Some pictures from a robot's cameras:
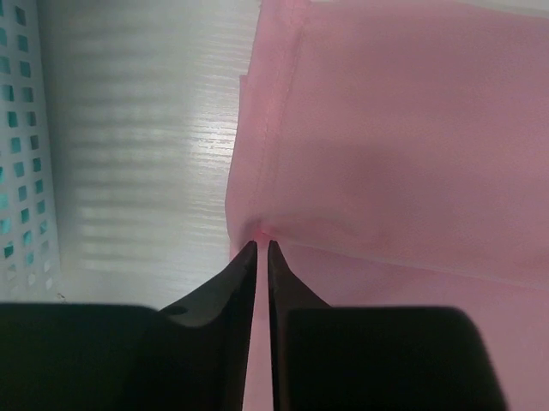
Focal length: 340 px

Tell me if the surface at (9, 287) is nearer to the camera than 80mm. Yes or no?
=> No.
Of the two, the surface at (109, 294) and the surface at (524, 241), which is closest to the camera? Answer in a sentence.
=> The surface at (109, 294) and the surface at (524, 241) differ in depth, and the closer of them is the surface at (524, 241).
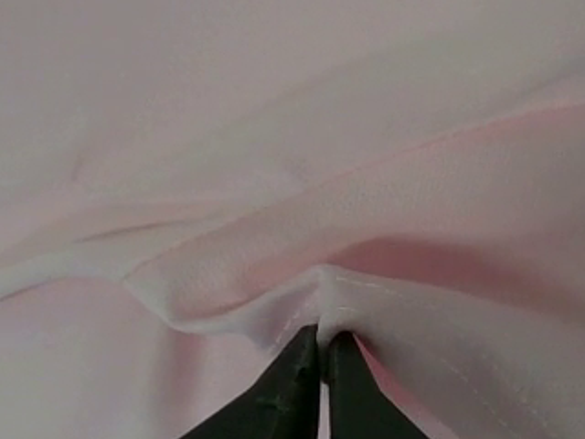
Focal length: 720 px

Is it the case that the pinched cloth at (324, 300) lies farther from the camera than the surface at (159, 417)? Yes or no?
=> No.
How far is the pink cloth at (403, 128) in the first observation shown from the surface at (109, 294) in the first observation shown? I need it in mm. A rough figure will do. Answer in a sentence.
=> The distance from the pink cloth at (403, 128) in the first observation shown to the surface at (109, 294) in the first observation shown is 185mm.
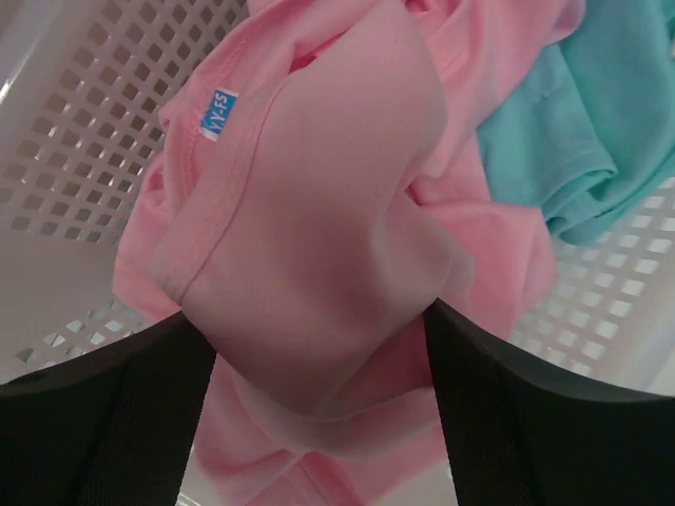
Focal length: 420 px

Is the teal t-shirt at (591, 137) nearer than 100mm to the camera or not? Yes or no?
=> No.
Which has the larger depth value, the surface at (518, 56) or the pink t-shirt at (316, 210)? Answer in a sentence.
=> For the surface at (518, 56) versus the pink t-shirt at (316, 210), the deeper object is the surface at (518, 56).
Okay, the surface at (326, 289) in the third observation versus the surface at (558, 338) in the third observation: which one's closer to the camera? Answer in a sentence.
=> In the depth comparison of the surface at (326, 289) in the third observation and the surface at (558, 338) in the third observation, the closer one is the surface at (326, 289) in the third observation.
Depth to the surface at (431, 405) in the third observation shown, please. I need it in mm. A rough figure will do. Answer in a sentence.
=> The camera sees the surface at (431, 405) in the third observation shown at a depth of 143mm.
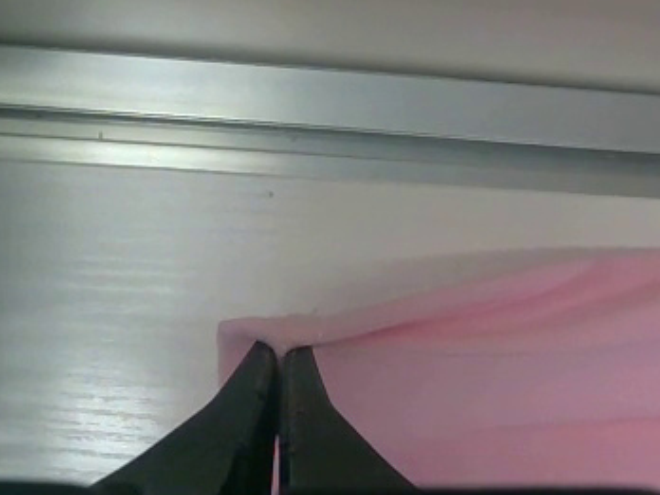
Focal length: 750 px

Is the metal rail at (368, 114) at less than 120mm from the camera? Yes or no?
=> No.
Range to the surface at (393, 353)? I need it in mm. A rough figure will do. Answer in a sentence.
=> The estimated depth of the surface at (393, 353) from the camera is 231mm.
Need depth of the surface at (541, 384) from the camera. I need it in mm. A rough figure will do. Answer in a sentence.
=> The surface at (541, 384) appears at a camera distance of 236mm.
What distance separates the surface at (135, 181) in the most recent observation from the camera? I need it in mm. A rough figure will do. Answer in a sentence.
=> The surface at (135, 181) in the most recent observation is at a depth of 227mm.
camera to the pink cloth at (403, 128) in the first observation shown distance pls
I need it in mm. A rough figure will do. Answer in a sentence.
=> The range from the camera to the pink cloth at (403, 128) in the first observation shown is 155mm.
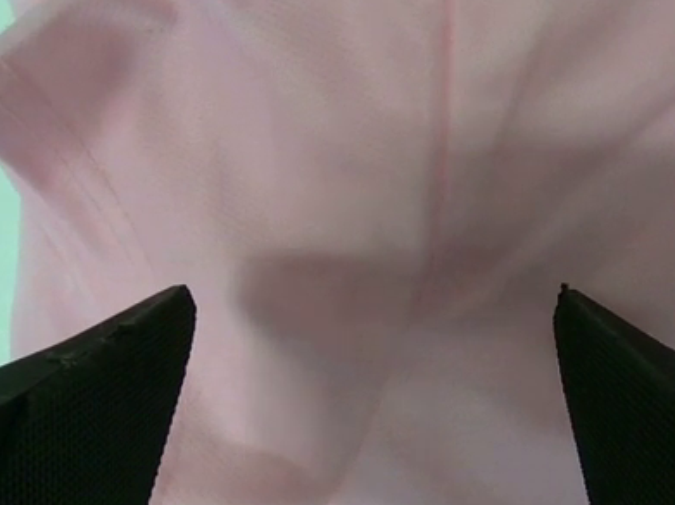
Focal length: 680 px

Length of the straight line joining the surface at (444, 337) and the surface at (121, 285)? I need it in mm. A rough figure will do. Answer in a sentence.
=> Measured point to point, the surface at (444, 337) and the surface at (121, 285) are 88mm apart.
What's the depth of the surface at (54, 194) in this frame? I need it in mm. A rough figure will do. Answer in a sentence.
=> The surface at (54, 194) is at a depth of 181mm.
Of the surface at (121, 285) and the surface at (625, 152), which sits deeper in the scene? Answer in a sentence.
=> Between the surface at (121, 285) and the surface at (625, 152), the object deeper in the scene is the surface at (121, 285).
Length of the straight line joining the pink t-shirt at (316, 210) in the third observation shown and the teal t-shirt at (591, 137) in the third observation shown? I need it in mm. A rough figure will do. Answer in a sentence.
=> A string stretched from the pink t-shirt at (316, 210) in the third observation shown to the teal t-shirt at (591, 137) in the third observation shown would measure 154mm.
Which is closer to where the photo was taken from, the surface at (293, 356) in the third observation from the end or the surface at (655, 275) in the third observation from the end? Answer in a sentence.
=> In the depth comparison of the surface at (293, 356) in the third observation from the end and the surface at (655, 275) in the third observation from the end, the closer one is the surface at (293, 356) in the third observation from the end.
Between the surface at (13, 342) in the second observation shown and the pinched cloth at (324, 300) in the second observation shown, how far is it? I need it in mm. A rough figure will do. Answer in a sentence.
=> Measured in 3D, the distance from the pinched cloth at (324, 300) in the second observation shown to the surface at (13, 342) in the second observation shown is 99mm.
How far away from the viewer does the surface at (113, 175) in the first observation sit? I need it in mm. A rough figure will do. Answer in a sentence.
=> The camera sees the surface at (113, 175) in the first observation at a depth of 178mm.
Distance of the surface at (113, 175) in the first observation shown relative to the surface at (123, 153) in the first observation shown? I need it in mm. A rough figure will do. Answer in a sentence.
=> Taking depth into account, the surface at (123, 153) in the first observation shown and the surface at (113, 175) in the first observation shown are 14mm apart.
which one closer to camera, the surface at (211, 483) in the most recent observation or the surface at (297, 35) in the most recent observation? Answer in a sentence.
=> Comparing how far the surface at (211, 483) in the most recent observation and the surface at (297, 35) in the most recent observation are from the camera, the nearer is the surface at (297, 35) in the most recent observation.
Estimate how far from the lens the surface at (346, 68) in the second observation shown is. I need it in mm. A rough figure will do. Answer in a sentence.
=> From where the picture was taken, the surface at (346, 68) in the second observation shown is about 167mm away.
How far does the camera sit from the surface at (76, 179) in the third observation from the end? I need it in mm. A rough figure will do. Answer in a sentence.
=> Along the camera's viewing axis, the surface at (76, 179) in the third observation from the end is 186mm out.
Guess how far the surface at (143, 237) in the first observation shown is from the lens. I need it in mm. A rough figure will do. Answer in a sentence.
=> The surface at (143, 237) in the first observation shown sits 186mm from the camera.
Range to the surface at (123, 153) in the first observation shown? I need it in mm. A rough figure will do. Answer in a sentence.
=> From the lens, the surface at (123, 153) in the first observation shown is about 175mm away.
